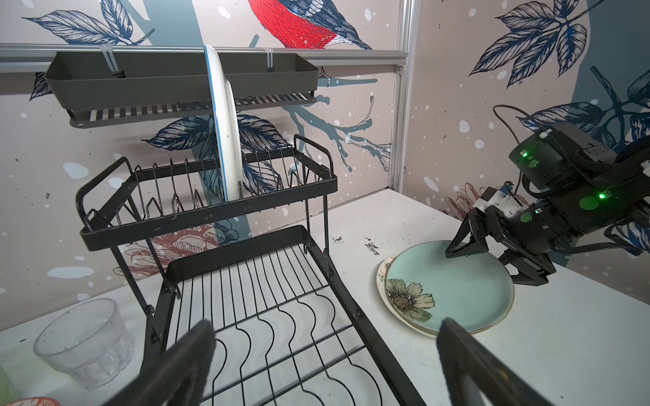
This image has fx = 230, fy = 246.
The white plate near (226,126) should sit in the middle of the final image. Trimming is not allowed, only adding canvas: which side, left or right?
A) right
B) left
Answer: B) left
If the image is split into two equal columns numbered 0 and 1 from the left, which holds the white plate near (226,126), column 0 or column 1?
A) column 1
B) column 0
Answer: B) column 0
